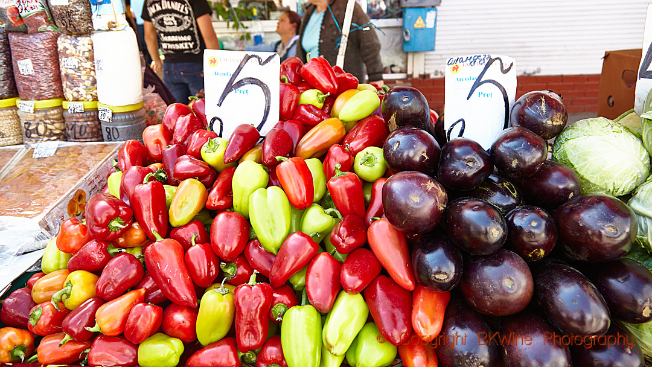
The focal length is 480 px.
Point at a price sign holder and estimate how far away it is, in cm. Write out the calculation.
Position in the image: (479, 96)
Endpoints: (469, 138), (488, 54)
Size in pixels = sqrt((488 - 469)^2 + (138 - 54)^2) = 86 px
Actual size: about 17.6 cm
Depth = focal length * actual size / size in pixels = 480 * 17.6 / 86 = 98.2 cm
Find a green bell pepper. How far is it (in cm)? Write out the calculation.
Position in the image: (270, 217)
Endpoints: (267, 188), (274, 253)
Size in pixels = sqrt((274 - 267)^2 + (253 - 188)^2) = 65 px
Actual size: about 12.6 cm
Depth = focal length * actual size / size in pixels = 480 * 12.6 / 65 = 93.0 cm
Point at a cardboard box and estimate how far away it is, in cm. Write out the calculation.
Position in the image: (618, 82)
Endpoints: (609, 118), (626, 49)
Size in pixels = sqrt((626 - 609)^2 + (118 - 49)^2) = 71 px
Actual size: about 23.1 cm
Depth = focal length * actual size / size in pixels = 480 * 23.1 / 71 = 156.2 cm
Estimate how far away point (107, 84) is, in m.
1.581
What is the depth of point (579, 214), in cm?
74.6
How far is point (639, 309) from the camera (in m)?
0.720
